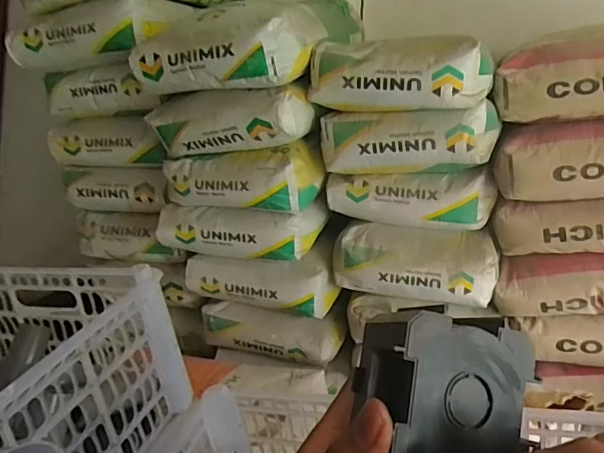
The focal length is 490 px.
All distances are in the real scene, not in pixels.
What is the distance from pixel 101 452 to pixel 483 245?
0.80 m

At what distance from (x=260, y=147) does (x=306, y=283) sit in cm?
31.4

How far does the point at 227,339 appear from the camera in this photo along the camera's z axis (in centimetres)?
124.4

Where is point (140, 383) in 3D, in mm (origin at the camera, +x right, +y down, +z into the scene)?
(-137, 135, 444)

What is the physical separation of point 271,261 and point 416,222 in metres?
0.33

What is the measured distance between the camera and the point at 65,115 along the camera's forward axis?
1.28m

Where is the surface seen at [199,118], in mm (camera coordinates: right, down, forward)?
(-211, -226, 1046)

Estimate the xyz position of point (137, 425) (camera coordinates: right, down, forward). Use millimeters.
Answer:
(-138, 168, 440)

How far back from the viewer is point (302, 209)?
1.06 metres

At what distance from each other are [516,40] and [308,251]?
91.8 centimetres

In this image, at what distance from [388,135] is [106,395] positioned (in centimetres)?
70.8

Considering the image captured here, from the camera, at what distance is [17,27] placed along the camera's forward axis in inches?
48.63

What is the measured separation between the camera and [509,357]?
21.2cm

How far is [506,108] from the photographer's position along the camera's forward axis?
911mm

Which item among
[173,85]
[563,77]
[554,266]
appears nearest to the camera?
[563,77]

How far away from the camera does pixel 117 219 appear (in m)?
1.33

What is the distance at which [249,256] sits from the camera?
110.2 cm

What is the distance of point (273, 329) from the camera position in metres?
1.19

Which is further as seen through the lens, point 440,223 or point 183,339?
point 183,339

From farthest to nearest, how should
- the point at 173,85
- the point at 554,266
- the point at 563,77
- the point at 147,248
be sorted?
the point at 147,248
the point at 173,85
the point at 554,266
the point at 563,77

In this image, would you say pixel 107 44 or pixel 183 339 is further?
pixel 183 339

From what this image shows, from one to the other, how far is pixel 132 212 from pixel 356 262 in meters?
0.61
